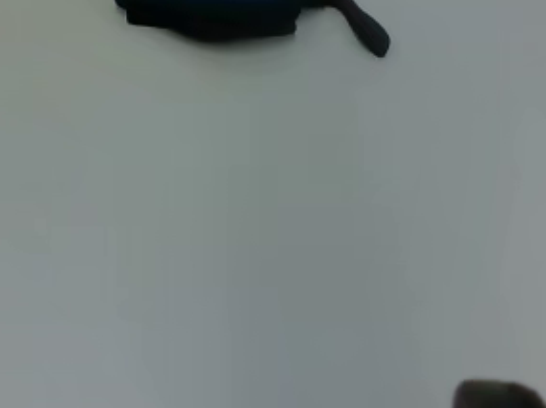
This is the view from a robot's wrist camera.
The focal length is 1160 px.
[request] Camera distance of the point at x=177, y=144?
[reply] Approximately 55 centimetres.
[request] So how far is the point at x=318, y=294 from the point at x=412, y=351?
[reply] The distance is about 5 centimetres.
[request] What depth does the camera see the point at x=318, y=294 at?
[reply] Roughly 52 centimetres from the viewpoint.
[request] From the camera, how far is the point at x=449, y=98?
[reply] Looks like 58 centimetres.
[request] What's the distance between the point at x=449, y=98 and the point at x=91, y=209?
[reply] My estimate is 18 centimetres.
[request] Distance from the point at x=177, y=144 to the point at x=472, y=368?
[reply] It's about 17 centimetres.
